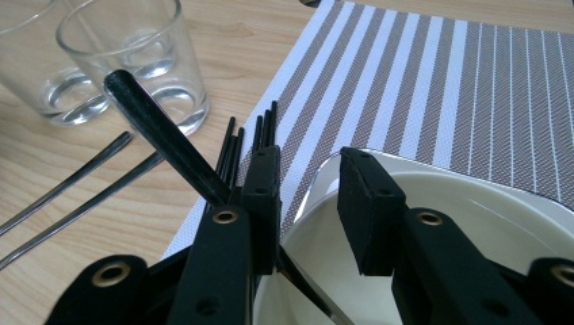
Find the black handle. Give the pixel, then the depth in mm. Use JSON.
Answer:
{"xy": [155, 129], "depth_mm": 86}

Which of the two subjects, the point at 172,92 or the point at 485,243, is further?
the point at 172,92

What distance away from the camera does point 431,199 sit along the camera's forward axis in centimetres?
12.3

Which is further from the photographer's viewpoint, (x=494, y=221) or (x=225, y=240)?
(x=494, y=221)

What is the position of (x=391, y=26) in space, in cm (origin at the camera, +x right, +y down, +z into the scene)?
(10.6, -13.6, 29.2)

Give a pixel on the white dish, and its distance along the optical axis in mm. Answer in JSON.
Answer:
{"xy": [475, 203], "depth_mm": 118}

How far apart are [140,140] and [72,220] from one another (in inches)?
2.85

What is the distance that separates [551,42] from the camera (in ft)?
0.860

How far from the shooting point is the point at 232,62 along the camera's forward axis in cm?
27.8

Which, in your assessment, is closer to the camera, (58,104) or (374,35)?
(58,104)

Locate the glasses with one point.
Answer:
(137, 56)

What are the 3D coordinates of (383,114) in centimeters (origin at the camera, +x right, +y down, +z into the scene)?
(7.6, -3.7, 22.8)

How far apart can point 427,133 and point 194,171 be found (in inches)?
7.40

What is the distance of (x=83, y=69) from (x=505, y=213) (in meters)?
0.226

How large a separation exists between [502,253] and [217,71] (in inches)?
9.78

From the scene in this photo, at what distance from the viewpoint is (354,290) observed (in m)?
0.145

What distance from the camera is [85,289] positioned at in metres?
0.053

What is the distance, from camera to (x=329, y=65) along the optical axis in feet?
0.871

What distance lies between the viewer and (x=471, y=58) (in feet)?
0.846

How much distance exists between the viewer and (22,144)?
239 millimetres
